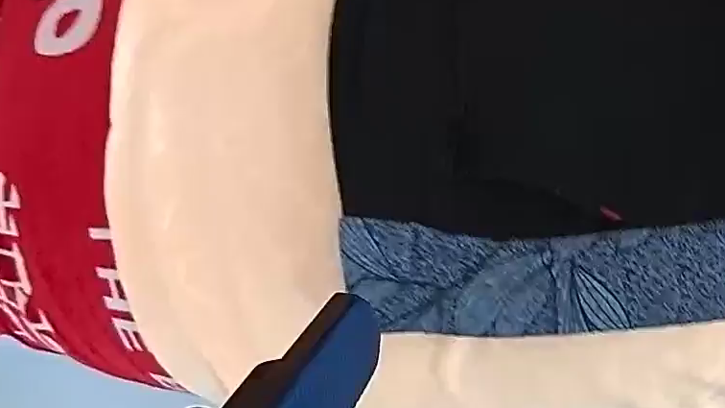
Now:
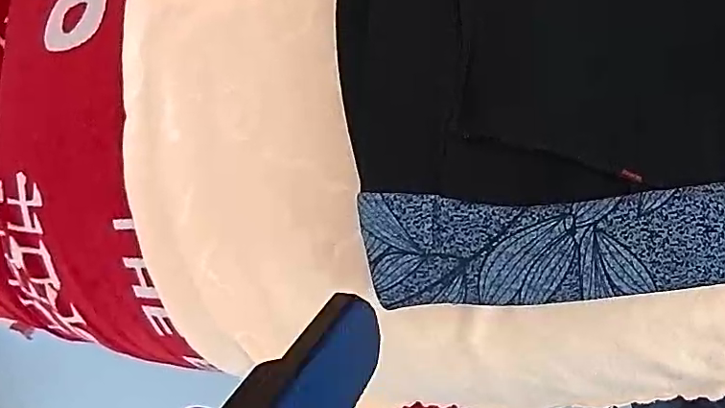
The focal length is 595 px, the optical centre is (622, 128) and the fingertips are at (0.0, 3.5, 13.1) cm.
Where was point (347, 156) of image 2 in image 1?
[331, 181]
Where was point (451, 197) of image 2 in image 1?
[432, 226]
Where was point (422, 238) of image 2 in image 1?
[401, 266]
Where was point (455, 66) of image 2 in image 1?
[444, 100]
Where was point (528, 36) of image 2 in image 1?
[517, 75]
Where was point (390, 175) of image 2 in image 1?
[373, 202]
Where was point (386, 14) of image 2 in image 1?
[380, 46]
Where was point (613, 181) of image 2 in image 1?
[592, 218]
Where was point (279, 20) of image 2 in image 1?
[273, 44]
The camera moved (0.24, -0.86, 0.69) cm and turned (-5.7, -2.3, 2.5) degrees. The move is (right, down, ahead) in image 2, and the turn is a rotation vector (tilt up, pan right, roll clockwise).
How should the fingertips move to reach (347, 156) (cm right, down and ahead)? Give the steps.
Same point in image 1: (331, 181)
Lens distortion: too large to triangulate
Depth: about 27.7 cm
Right of the camera: about -13.8 cm
Down from the camera: about 1.4 cm
From the fingertips = (right, down, depth) - fingertips = (-13.8, 1.4, 27.7) - (0.0, 3.5, 13.1) = (-13.8, -2.1, 14.6) cm
If I closed now, would that point be between the fingertips? no
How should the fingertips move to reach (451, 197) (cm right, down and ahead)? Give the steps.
Same point in image 1: (432, 226)
Lens distortion: too large to triangulate
Depth: about 25.5 cm
Right of the camera: about -7.6 cm
Down from the camera: about 3.0 cm
From the fingertips = (right, down, depth) - fingertips = (-7.6, 3.0, 25.5) - (0.0, 3.5, 13.1) = (-7.6, -0.5, 12.4) cm
If I closed now, would that point be between the fingertips? no
